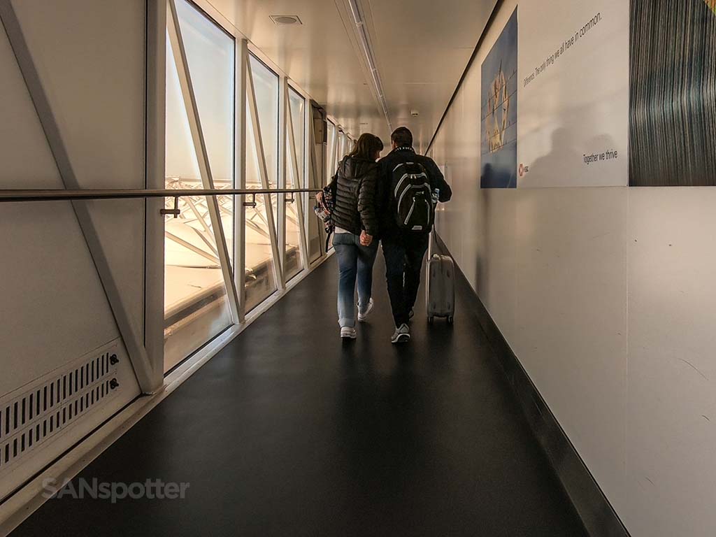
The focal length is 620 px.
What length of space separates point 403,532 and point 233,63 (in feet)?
15.7

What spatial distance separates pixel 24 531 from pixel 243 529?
2.40ft

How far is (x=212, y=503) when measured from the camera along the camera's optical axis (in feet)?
7.45

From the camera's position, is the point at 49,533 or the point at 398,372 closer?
the point at 49,533

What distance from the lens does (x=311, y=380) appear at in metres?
3.74

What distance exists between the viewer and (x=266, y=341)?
4.77m

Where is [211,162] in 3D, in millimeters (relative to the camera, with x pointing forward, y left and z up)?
(5156, 1220, 882)

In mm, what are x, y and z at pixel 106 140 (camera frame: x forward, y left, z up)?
(3008, 1221, 623)

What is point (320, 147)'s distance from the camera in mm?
10766

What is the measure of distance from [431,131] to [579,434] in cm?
1257

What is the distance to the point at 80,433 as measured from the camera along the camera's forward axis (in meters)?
2.84

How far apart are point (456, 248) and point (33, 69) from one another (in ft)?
22.0

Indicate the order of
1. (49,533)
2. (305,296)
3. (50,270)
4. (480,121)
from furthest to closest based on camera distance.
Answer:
(305,296), (480,121), (50,270), (49,533)

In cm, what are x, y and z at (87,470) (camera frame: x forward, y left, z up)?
(254, 111, -83)

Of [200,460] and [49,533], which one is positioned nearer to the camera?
[49,533]

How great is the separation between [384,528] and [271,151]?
20.4 ft

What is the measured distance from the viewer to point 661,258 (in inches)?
63.1

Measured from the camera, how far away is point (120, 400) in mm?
3230

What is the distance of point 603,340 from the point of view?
6.85 feet

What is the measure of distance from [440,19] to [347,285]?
2245 mm

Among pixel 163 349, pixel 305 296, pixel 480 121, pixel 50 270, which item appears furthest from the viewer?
pixel 305 296

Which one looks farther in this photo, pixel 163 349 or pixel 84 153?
pixel 163 349

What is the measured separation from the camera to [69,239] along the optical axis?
2.73 m
